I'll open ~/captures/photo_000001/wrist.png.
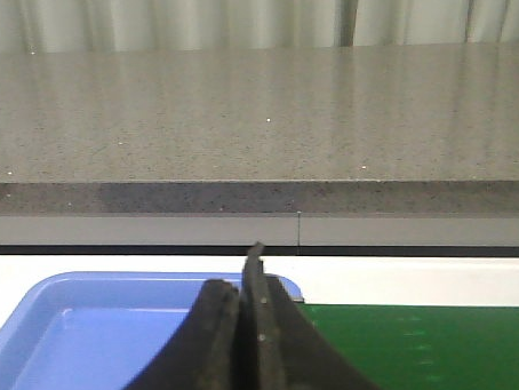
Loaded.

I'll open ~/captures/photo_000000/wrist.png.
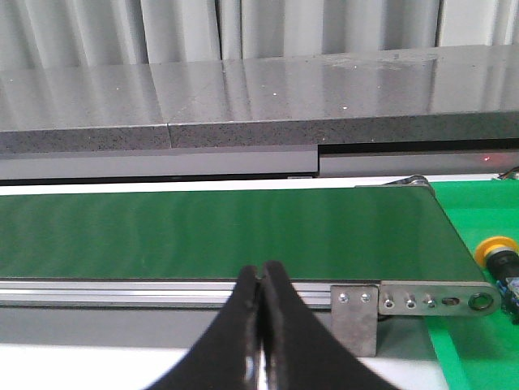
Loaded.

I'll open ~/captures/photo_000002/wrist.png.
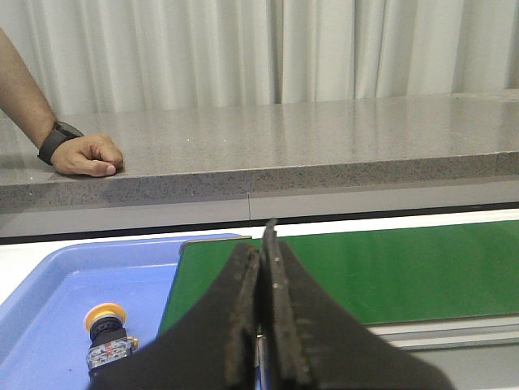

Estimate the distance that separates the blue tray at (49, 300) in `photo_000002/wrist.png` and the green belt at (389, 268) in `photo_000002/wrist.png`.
37.9 cm
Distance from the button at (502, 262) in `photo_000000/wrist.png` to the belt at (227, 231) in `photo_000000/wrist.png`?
24.7 cm
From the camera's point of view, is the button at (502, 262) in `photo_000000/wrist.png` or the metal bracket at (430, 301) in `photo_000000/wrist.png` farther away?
the button
